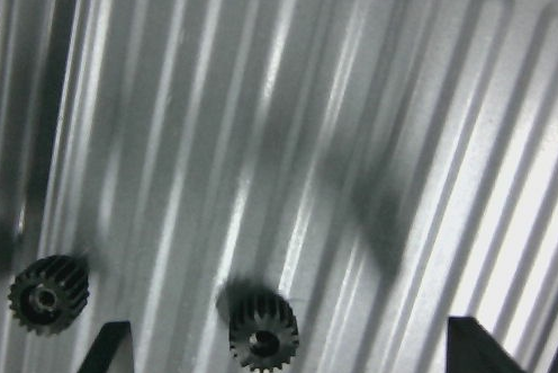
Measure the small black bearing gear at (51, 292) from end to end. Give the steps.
True size ≈ 2.1 cm
Edge pixels: (30, 265), (73, 320)
Size in pixels = √((73 - 30)² + (320 - 265)²) = 70 px
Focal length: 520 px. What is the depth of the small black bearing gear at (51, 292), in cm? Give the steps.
Depth = focal length · true size / size in pixels = 520 · 2.1 / 70 = 15.6 cm
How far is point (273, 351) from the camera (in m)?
0.160
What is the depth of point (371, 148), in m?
0.156
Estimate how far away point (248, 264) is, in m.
0.165
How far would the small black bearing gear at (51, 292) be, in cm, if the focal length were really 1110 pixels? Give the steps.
Depth = focal length · true size / size in pixels = 1110 · 2.1 / 70 = 33.3 cm
